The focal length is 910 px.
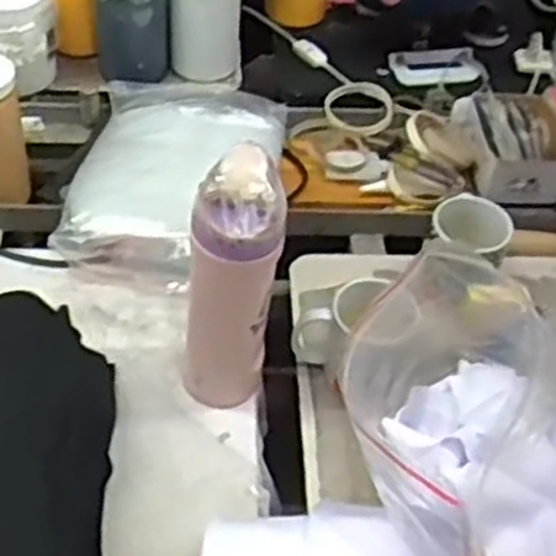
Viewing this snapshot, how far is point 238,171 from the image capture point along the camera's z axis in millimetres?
732

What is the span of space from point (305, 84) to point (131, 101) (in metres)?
0.248

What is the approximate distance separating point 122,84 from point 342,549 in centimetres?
71.8

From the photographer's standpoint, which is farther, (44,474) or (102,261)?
(102,261)

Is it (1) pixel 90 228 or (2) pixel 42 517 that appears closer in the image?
(2) pixel 42 517

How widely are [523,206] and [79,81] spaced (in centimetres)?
60.2

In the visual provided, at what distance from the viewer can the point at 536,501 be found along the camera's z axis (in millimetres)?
598

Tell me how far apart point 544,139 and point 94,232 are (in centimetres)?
58.3

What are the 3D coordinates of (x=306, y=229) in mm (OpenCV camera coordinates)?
(35, -61, 1148)

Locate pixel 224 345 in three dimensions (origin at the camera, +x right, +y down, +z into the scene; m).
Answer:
(-0.050, 0.063, 0.847)

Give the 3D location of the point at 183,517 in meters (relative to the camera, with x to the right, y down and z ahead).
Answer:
(-0.089, 0.225, 0.853)

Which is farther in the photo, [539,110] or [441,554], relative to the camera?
[539,110]

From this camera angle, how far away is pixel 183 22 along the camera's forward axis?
120.3 cm

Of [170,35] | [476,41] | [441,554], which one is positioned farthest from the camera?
[476,41]

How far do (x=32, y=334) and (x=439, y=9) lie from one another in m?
0.792

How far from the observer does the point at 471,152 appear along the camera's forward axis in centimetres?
117.3

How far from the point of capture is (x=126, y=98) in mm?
1165

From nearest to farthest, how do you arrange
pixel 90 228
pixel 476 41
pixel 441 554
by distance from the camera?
pixel 441 554 → pixel 90 228 → pixel 476 41

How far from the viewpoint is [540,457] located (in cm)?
60.1

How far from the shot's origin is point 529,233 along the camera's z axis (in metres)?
1.107

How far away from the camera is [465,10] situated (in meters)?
1.292

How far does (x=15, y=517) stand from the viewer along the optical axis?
684 mm
